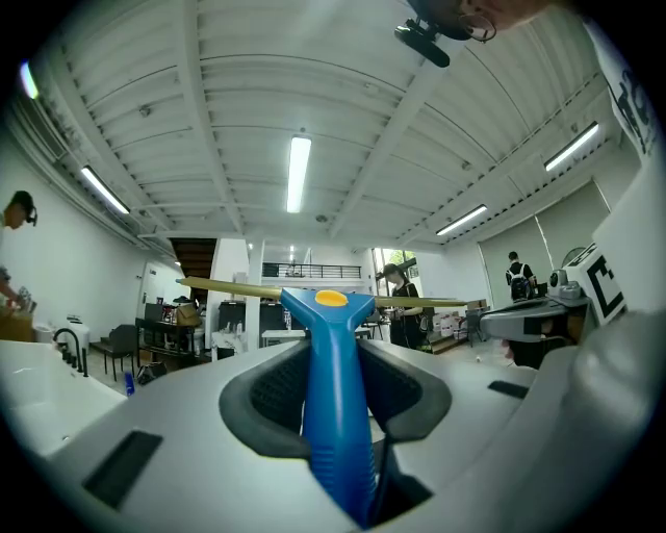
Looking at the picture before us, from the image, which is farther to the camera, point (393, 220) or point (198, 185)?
point (393, 220)

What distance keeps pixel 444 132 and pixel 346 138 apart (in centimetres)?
126.0

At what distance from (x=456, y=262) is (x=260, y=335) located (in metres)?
5.744

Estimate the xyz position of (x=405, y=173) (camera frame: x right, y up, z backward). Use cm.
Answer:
(112.6, 138.3, -210.6)

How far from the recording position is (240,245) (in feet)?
14.689

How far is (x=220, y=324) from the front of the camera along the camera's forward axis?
9.125 feet

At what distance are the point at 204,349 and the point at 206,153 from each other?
351.5 cm

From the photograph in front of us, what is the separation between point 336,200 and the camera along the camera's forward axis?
2756mm

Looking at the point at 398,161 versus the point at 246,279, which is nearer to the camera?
the point at 398,161

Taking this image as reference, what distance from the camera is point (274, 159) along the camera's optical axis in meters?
1.840

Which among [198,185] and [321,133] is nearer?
[321,133]

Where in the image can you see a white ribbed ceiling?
[207, 105]

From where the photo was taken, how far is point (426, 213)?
10.323 ft

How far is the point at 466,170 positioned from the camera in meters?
1.849

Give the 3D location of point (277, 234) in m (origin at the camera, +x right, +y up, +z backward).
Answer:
(-1.232, 0.651, -3.445)

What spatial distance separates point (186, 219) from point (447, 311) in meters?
7.549

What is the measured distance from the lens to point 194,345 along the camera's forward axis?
2286mm

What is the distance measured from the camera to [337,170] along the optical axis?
209.6 centimetres
